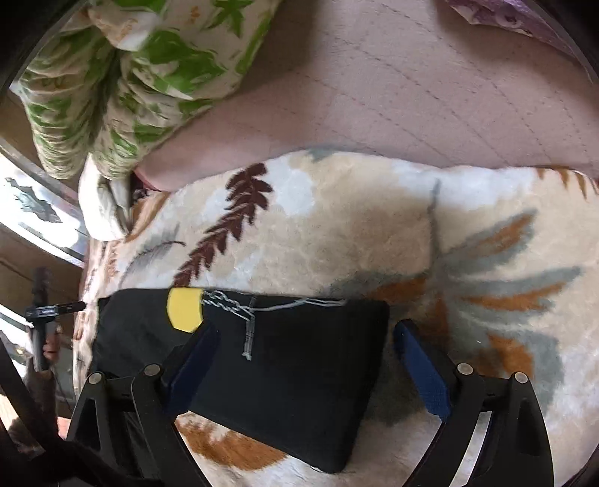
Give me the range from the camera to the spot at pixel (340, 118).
Around 135mm.

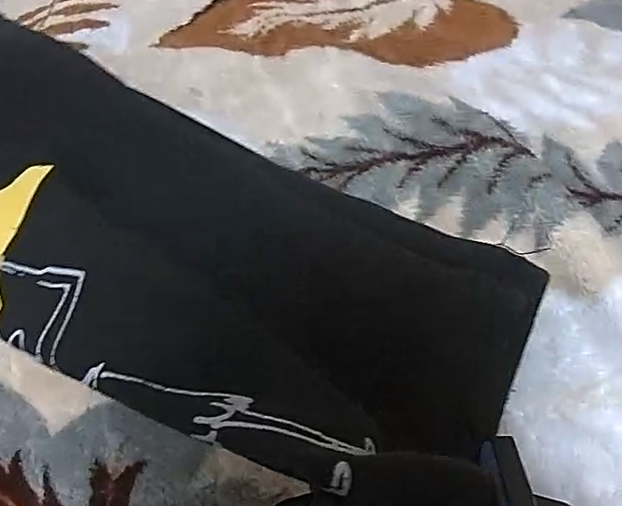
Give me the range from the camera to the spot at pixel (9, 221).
Around 185mm.

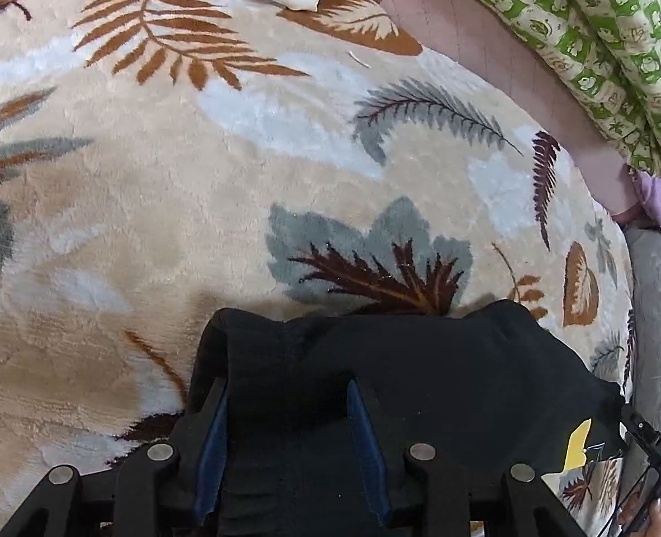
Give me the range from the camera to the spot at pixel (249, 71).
Around 186mm.

